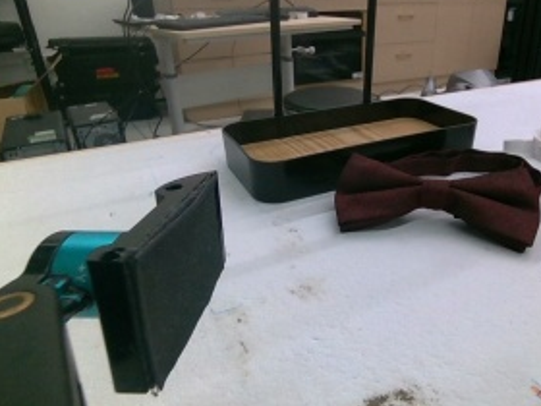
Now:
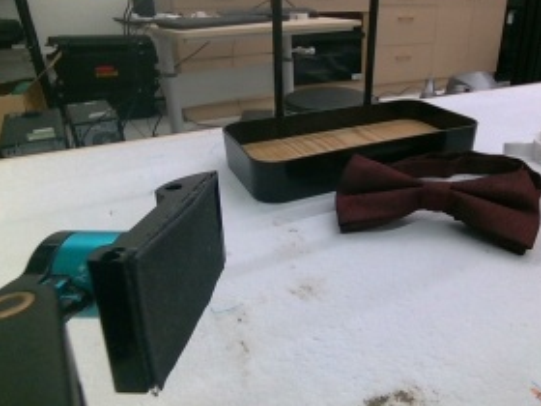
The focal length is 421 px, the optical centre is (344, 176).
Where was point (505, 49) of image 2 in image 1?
[505, 46]
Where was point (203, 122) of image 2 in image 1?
[204, 123]
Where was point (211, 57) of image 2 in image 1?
[211, 57]
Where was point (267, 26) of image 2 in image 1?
[266, 25]
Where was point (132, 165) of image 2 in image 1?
[132, 166]
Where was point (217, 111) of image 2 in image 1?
[218, 111]
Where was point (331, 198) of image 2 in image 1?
[330, 197]
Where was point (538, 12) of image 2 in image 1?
[538, 9]
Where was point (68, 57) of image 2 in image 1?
[68, 59]
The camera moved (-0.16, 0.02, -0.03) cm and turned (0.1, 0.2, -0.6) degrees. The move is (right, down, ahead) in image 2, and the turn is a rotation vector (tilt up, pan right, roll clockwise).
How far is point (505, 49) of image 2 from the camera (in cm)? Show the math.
Same point in image 1: (505, 46)
Lens distortion: small
With the camera's turn undone = (505, 46) rotated by (-0.1, -0.2, 0.6) degrees = (505, 49)
Shift in x = 505 − 505 = 0 px, too small to triangulate
Estimated depth ≈ 348.0 cm
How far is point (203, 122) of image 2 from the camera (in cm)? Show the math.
Same point in image 1: (204, 123)
Lens distortion: small
With the camera's turn undone = (204, 123) rotated by (-0.1, -0.2, 0.6) degrees = (203, 122)
Shift in x = 203 − 203 = 0 px, too small to triangulate
Estimated depth ≈ 252.6 cm
